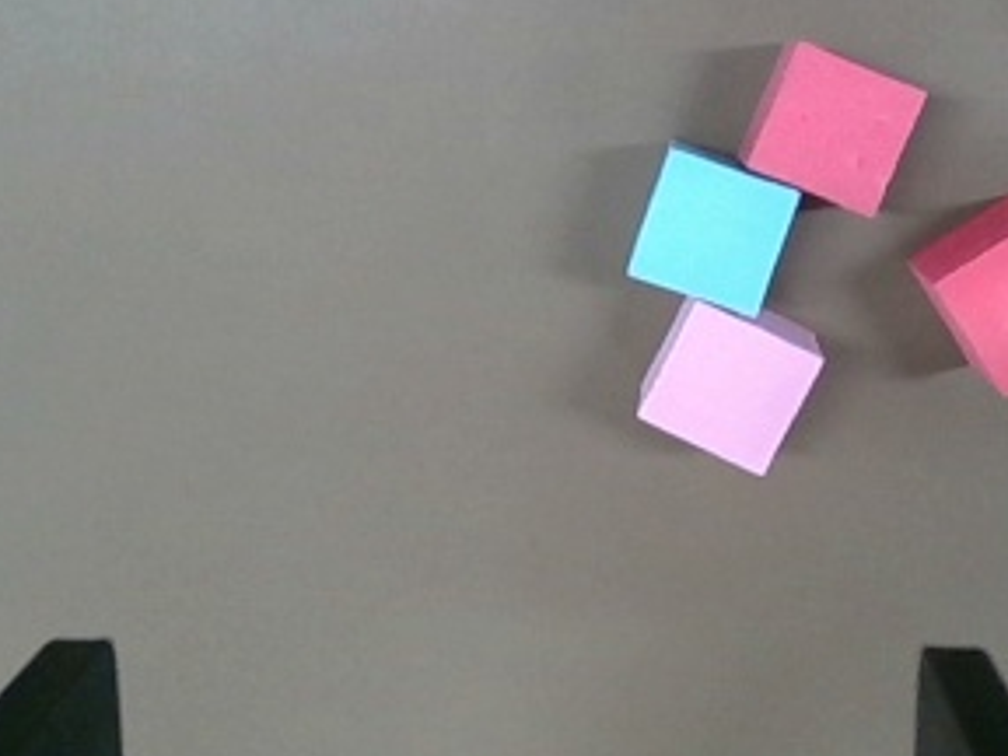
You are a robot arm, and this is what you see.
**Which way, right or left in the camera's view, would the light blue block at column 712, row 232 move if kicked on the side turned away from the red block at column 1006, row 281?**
right

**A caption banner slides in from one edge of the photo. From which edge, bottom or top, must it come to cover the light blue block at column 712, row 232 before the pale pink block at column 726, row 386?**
top

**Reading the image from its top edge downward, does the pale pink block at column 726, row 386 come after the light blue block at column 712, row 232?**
yes

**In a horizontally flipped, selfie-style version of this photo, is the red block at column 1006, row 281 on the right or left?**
left

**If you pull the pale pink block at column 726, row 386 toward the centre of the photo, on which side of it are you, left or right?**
left

